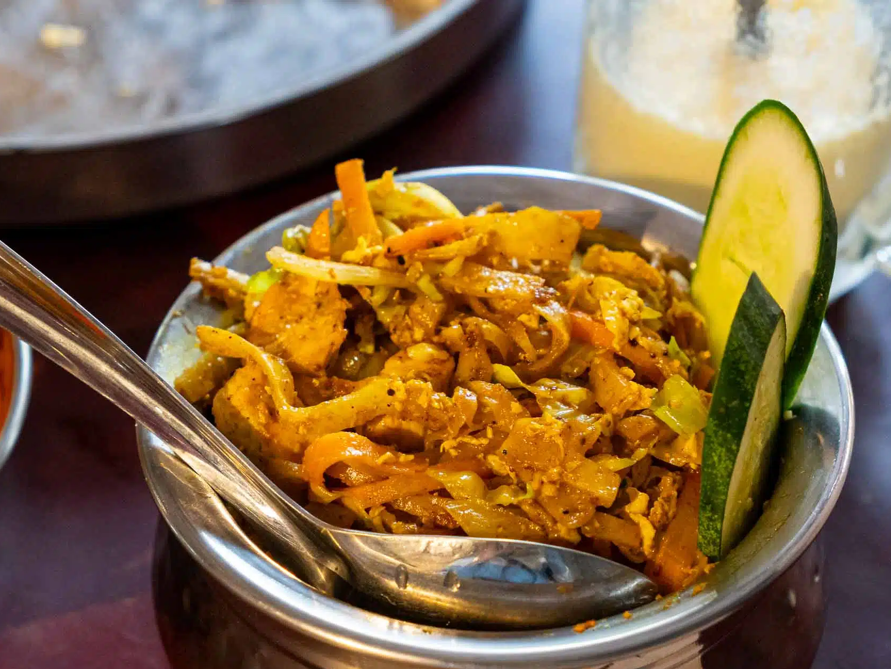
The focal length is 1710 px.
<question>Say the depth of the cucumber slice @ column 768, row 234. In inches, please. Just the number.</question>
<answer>13.0</answer>
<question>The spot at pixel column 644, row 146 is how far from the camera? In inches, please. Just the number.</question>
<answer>17.0</answer>
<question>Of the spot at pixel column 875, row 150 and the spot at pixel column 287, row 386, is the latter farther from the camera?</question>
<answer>no</answer>
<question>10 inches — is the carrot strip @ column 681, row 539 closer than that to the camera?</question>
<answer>no</answer>
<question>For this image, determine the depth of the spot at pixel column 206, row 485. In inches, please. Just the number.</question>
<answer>12.3</answer>
